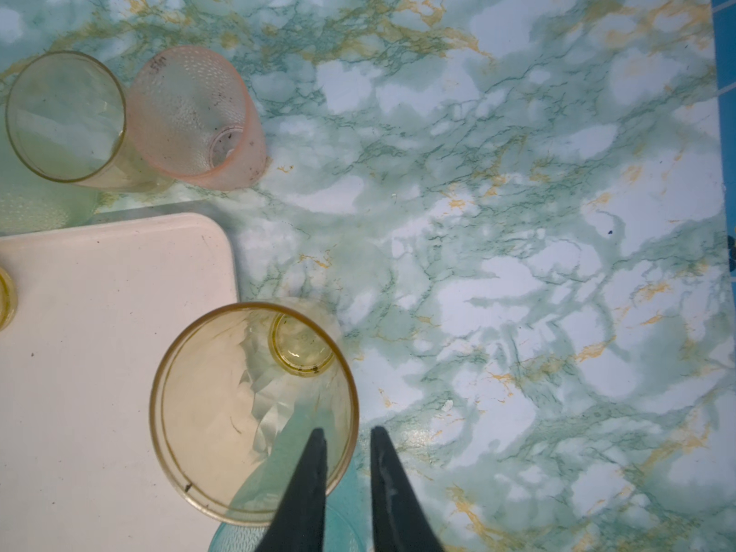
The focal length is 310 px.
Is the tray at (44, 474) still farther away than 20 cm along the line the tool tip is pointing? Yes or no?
No
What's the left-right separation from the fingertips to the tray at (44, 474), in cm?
25.0 cm left
